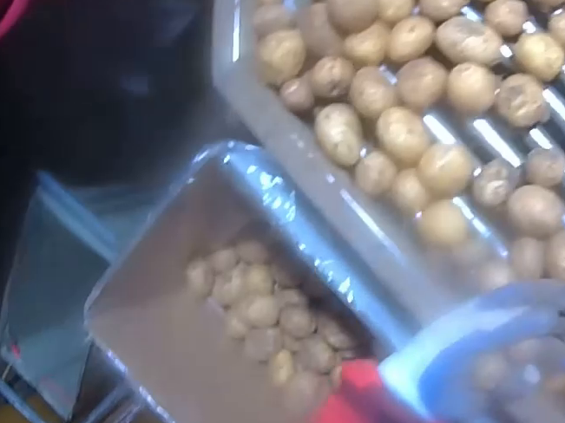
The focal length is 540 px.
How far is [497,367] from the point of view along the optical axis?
1.105 ft

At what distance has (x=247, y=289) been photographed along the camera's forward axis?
0.732 meters

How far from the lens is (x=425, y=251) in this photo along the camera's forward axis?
43.7 cm

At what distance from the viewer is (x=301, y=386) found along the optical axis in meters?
0.706

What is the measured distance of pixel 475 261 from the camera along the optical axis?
0.420m

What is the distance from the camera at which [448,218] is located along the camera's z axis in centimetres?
42.0

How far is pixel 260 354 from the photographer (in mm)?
712
